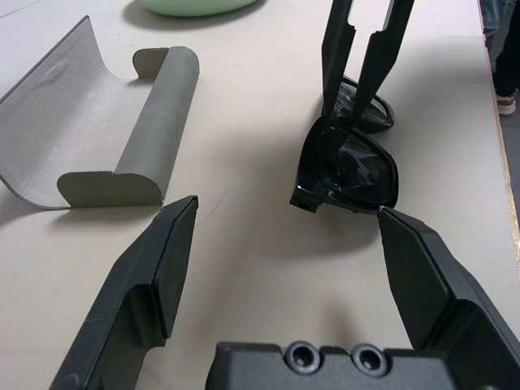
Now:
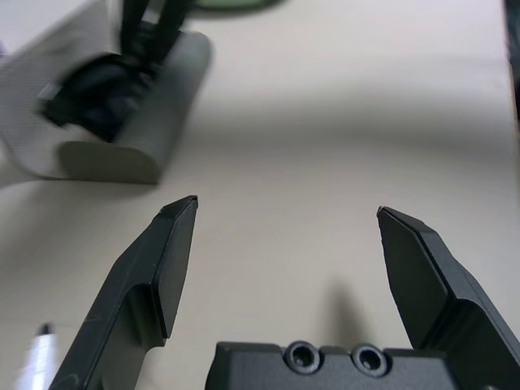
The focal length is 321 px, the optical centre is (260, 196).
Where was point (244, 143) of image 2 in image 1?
[240, 154]
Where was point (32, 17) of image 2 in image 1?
[15, 44]
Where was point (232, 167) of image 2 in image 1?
[231, 180]
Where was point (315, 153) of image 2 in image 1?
hidden
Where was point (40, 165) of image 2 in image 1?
[41, 197]
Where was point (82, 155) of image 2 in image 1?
[82, 185]
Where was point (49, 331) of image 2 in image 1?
hidden
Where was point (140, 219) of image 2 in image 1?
hidden
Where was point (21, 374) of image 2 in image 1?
out of view
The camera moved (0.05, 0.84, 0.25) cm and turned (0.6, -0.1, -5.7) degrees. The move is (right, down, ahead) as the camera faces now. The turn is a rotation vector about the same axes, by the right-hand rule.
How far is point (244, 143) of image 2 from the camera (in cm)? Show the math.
Match in image 1: (240, 154)
Lens distortion: small
Without the rotation = (240, 154) rotated by (-0.6, 0.1, 5.7) degrees = (245, 156)
Parallax in y = 156 − 143 = 13 px
Pixels from centre = 156 − 196 = -40 px
Depth = (focal length × move down − pixels from centre × move ahead) / parallax = (321 × 0.84 − (-40) × 0.25) / 13 = (269.64 − (-10)) / 13 = 279.64 / 13 = 21.5 cm
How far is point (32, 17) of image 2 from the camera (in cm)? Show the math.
Match in image 1: (15, 44)
Lens distortion: small
Without the rotation = (15, 44) rotated by (-0.6, 0.1, 5.7) degrees = (33, 25)
Parallax in y = 25 − 17 = 8 px, too small to triangulate
Depth by eye ≈ 37.1 cm
